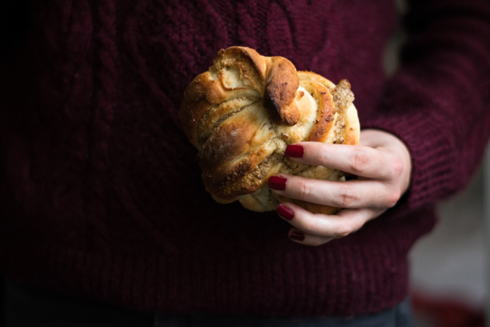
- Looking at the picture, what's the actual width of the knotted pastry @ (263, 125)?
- Around 0.110 m across.
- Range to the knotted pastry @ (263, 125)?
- The depth is 0.327 m.
